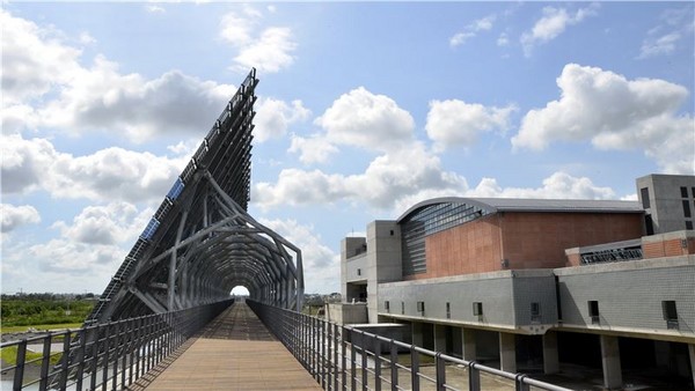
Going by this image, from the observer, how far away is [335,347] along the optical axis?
951cm

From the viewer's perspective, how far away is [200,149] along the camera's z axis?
1293 inches

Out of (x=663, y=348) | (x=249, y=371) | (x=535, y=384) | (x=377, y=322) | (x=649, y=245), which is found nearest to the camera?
(x=535, y=384)

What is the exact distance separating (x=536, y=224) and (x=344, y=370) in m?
36.1

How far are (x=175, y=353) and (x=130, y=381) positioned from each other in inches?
264

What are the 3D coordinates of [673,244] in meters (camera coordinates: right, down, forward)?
(17.55, 2.65, 29.22)

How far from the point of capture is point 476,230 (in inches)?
1790

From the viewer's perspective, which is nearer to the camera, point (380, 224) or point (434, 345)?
point (434, 345)

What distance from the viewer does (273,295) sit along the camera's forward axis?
2244 inches

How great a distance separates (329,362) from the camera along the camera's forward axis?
10.1 m

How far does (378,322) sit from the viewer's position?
62.6 metres

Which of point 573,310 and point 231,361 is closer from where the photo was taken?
point 231,361

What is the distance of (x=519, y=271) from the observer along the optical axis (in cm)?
3450

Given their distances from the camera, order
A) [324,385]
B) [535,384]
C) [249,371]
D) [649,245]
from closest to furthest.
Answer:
[535,384] → [324,385] → [249,371] → [649,245]

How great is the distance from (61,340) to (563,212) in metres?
40.1

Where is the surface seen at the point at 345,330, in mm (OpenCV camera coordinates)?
(-29, 2282, 9180)

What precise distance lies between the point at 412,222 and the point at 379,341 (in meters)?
56.9

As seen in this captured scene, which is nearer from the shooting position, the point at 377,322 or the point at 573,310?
the point at 573,310

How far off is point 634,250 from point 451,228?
1933cm

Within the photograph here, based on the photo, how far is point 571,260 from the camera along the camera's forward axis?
3938 centimetres

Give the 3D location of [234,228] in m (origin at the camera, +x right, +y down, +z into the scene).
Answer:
(-7.51, 2.20, 36.09)

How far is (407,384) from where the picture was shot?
1197 inches

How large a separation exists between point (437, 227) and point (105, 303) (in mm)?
32692
